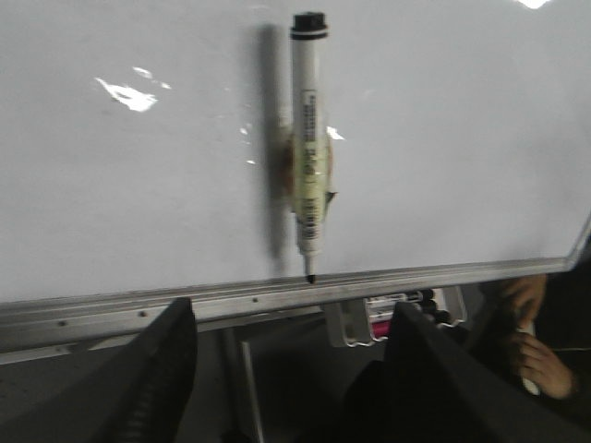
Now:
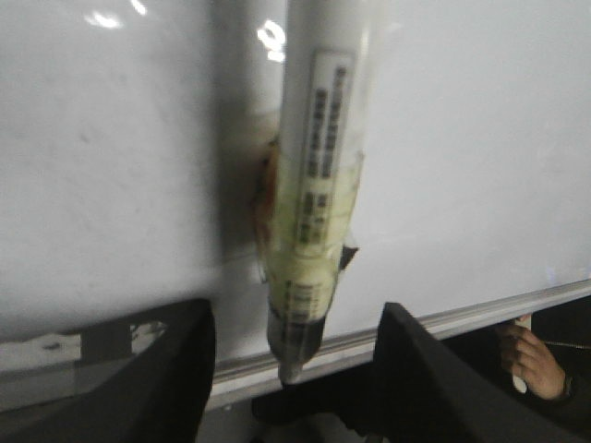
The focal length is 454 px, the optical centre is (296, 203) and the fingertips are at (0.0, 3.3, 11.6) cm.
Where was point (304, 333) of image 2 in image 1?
[313, 230]
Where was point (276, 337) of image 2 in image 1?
[300, 237]
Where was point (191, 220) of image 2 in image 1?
[255, 179]
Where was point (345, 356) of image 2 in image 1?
[347, 289]
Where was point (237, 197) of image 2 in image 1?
[275, 169]
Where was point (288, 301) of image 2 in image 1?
[303, 210]
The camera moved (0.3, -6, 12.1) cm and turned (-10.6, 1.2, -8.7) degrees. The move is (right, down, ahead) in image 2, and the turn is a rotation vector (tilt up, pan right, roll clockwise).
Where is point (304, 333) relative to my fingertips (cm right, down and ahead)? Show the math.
Same point in image 1: (313, 230)
Lens distortion: small
Without the rotation = (313, 230) rotated by (10.6, -1.2, 8.7) degrees = (306, 148)
Parallax in y = 148 − 333 = -185 px
Pixels from centre = 148 − 203 = -55 px
Depth = (focal length × move down − pixels from centre × move ahead) / parallax = (454 × (-6) − (-55) × 12.1) / (-185) = (-2724 − (-665.5)) / (-185) = -2058.5 / (-185) = 11.1 cm
Right of the camera = (x − centre x) × depth / focal length = (304 − 296) × 11.1 / 454 = 0.2 cm
Down from the camera = (y − centre y) × depth / focal length = (333 − 203) × 11.1 / 454 = 3.2 cm
Offset = (right, down, depth) − fingertips = (0.2, 3.2, 11.1) − (0.0, 3.3, 11.6) = (0.2, -0.1, -0.5) cm
If I closed now, would that point be between the fingertips? yes
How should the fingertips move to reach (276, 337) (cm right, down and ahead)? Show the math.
Same point in image 1: (300, 237)
Lens distortion: small
Without the rotation = (300, 237) rotated by (10.6, -1.2, 8.7) degrees = (292, 153)
Parallax in y = 153 − 337 = -184 px
Pixels from centre = 153 − 203 = -50 px
Depth = (focal length × move down − pixels from centre × move ahead) / parallax = (454 × (-6) − (-50) × 12.1) / (-184) = (-2724 − (-605)) / (-184) = -2119 / (-184) = 11.5 cm
Right of the camera = (x − centre x) × depth / focal length = (276 − 296) × 11.5 / 454 = -0.5 cm
Down from the camera = (y − centre y) × depth / focal length = (337 − 203) × 11.5 / 454 = 3.4 cm
Offset = (right, down, depth) − fingertips = (-0.5, 3.4, 11.5) − (0.0, 3.3, 11.6) = (-0.5, 0.1, -0.1) cm
If I closed now, would that point be between the fingertips? yes
